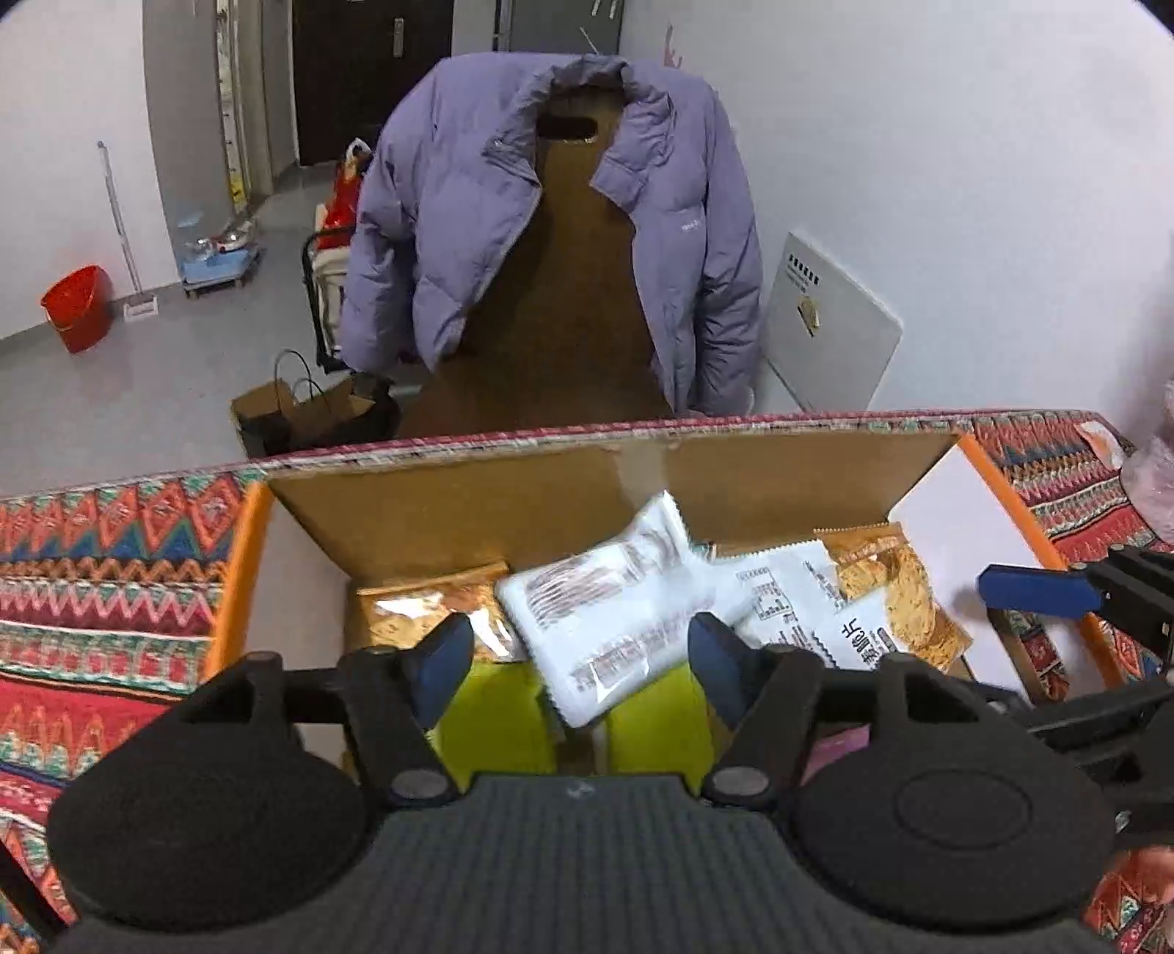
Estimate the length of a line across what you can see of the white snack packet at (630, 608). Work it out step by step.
True span ≈ 5.2 cm
Edges: (596, 546), (665, 672)
Apparent span = √((665 − 596)² + (672 − 546)²) = 144 px
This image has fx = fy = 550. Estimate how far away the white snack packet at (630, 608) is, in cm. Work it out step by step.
Depth = focal length × true span / apparent span = 550 × 5.2 / 144 = 19.9 cm
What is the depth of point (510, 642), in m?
0.200
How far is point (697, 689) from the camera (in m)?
0.182
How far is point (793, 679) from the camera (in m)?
0.087
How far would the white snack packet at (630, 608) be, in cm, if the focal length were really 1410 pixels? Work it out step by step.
Depth = focal length × true span / apparent span = 1410 × 5.2 / 144 = 50.9 cm
